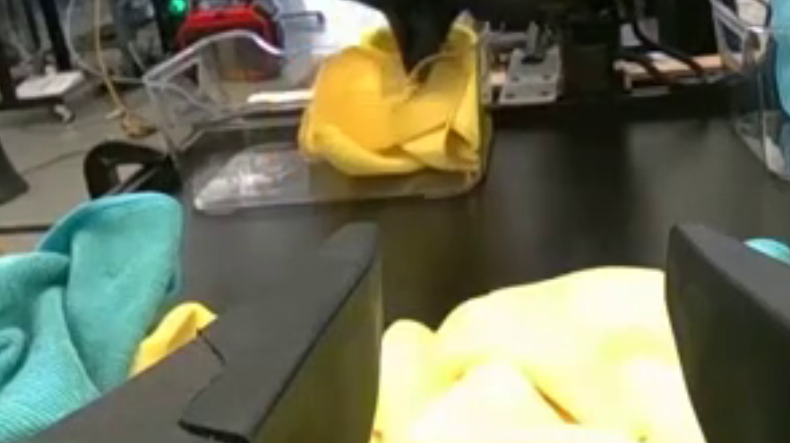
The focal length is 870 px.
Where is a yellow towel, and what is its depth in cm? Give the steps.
Pixel: (390, 97)
Endpoints: (306, 103), (483, 98)
Span in pixels = sqrt((483 - 306)^2 + (103 - 98)^2) = 177 px
True span ≈ 12.8 cm
Depth = focal length * true span / span in pixels = 870 * 12.8 / 177 = 62.9 cm
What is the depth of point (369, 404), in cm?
9.4
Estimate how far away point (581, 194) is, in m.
0.59
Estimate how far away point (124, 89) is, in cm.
450.8
